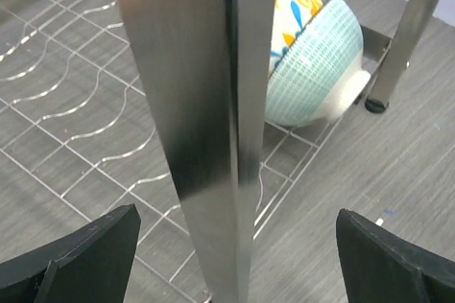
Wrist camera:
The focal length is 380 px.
Query: how far apart the yellow patterned bowl at (298,4) and the mint green bowl at (330,42)
Answer in a sentence.
Result: The actual distance between the yellow patterned bowl at (298,4) and the mint green bowl at (330,42) is close to 1.5 inches.
Query: What would the mint green bowl at (330,42) measure tip to tip? Answer in a sentence.
Result: The span of the mint green bowl at (330,42) along its longest direction is 3.9 inches.
